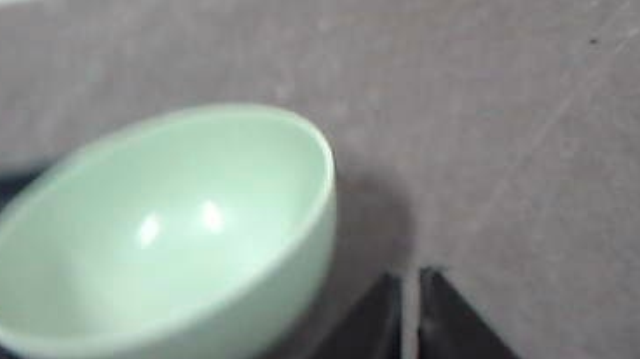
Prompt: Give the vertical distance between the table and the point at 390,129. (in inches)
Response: ~0.0 inches

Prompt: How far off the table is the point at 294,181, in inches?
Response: ~1.2 inches

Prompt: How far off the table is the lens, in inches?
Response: ~8.6 inches

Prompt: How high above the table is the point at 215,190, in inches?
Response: ~0.8 inches

